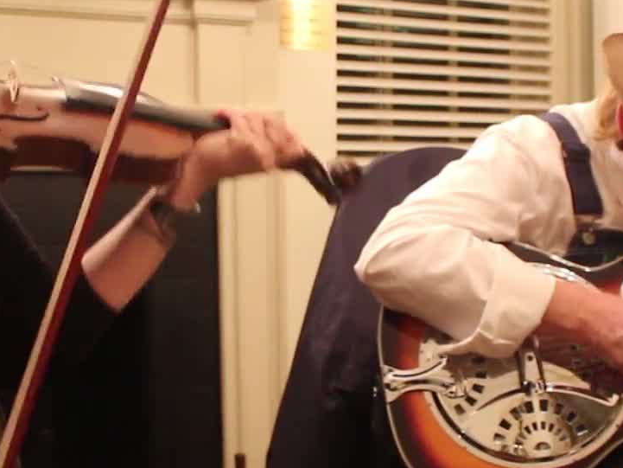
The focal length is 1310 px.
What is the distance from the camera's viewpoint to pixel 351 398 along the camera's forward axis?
177 centimetres

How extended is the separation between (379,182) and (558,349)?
0.48 m

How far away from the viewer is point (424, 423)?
159 cm

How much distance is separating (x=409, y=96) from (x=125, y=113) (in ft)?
7.60

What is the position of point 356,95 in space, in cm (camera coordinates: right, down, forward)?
(11, -34, 321)

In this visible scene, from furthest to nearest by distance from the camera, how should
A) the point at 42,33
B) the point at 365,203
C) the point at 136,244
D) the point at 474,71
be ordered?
the point at 474,71
the point at 42,33
the point at 365,203
the point at 136,244

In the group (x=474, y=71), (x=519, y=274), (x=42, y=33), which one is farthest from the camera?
(x=474, y=71)

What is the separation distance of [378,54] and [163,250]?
2.01 metres

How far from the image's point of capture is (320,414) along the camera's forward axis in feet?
5.87

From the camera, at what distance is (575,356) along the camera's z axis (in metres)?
1.62

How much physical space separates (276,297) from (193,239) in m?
0.23

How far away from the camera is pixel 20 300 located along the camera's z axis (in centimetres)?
131

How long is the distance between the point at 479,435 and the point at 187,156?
53cm

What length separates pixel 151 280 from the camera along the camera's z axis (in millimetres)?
2765

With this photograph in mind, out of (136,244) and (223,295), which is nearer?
(136,244)

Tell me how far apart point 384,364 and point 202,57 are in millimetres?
1298

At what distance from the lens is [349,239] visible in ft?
6.19

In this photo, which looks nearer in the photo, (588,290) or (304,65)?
(588,290)

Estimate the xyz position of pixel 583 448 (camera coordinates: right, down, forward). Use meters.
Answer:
(0.32, 0.26, 1.56)

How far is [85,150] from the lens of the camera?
51.2 inches

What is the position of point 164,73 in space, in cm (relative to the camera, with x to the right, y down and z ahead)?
(-31, -33, 275)

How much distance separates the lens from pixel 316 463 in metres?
1.79

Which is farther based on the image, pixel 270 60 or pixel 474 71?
pixel 474 71
